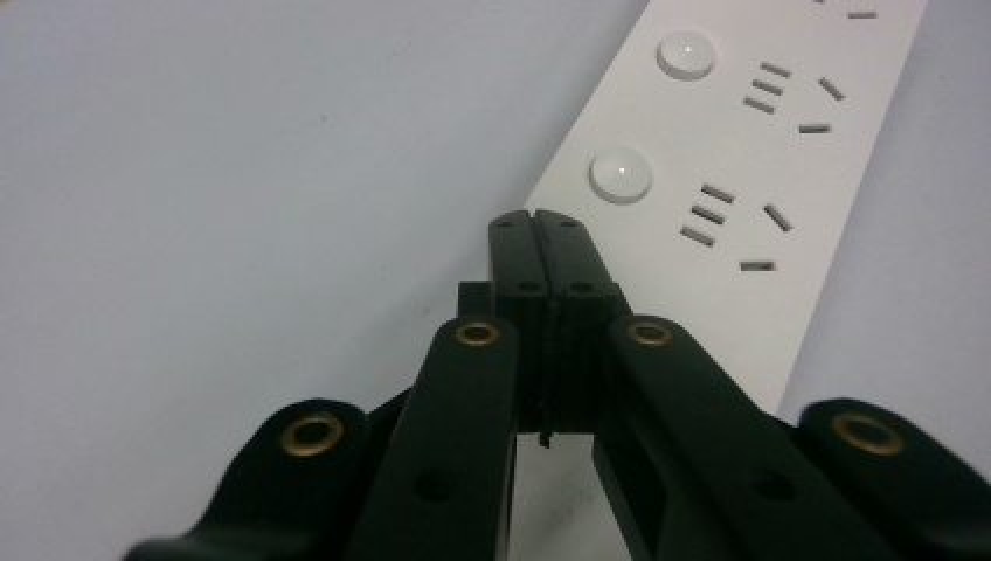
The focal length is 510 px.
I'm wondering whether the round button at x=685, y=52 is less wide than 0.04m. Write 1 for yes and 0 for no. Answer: 1
